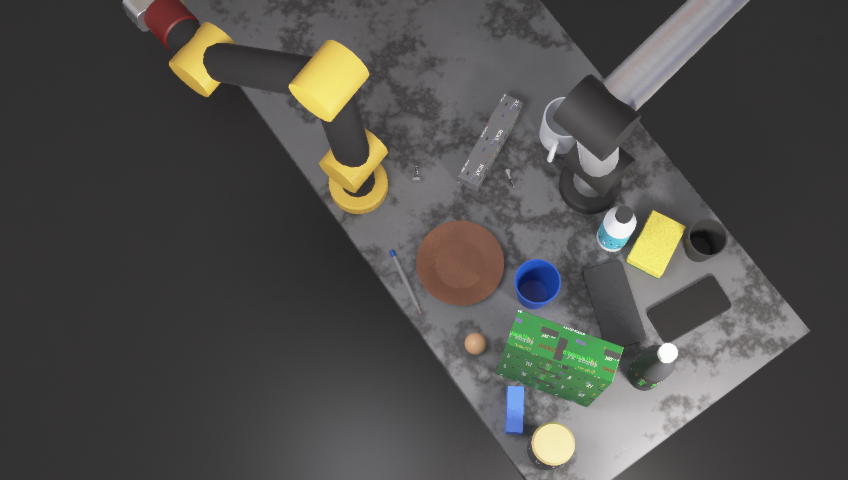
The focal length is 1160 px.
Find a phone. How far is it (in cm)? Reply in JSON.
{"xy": [689, 309], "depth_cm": 215.3}
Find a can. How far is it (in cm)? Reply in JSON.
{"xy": [550, 446], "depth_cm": 198.6}
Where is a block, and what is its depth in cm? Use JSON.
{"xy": [514, 410], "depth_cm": 207.1}
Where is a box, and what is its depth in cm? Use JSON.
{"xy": [490, 142], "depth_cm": 221.3}
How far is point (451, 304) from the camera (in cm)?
214.8
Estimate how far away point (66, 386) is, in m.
3.020
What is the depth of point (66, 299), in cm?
308.2
